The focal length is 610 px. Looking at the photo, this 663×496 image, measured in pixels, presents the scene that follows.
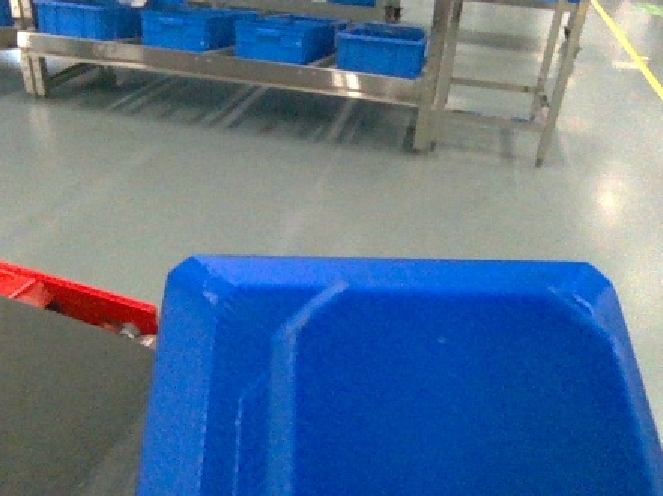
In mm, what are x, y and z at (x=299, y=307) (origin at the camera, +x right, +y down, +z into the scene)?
(-3, 6, 65)

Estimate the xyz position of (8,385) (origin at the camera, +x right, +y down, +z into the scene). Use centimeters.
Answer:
(-19.9, 8.5, 36.6)

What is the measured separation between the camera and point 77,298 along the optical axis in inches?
18.16

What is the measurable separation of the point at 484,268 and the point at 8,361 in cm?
39.2

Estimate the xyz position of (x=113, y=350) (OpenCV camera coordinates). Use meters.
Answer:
(-0.147, 0.070, 0.406)

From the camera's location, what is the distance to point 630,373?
0.216ft

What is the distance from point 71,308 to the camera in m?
0.464

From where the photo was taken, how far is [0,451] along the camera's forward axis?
0.327m

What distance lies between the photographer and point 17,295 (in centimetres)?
44.6

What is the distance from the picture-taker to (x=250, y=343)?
66 mm

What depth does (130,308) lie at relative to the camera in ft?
1.489

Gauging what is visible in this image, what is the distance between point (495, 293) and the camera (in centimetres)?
6.6

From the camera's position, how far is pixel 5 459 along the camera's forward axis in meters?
0.323
